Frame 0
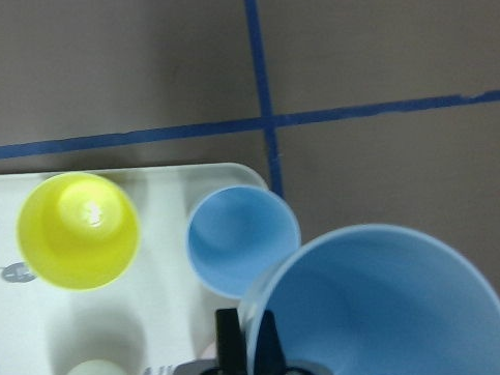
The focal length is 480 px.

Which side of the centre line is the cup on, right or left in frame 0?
left
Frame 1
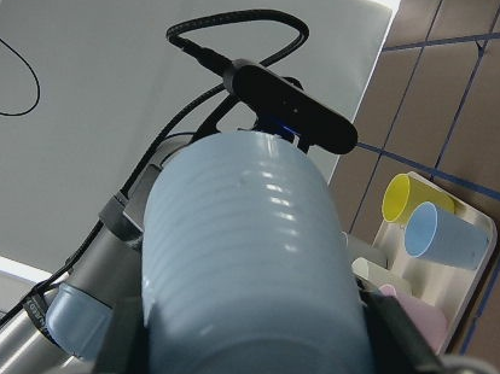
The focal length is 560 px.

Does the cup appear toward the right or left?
right
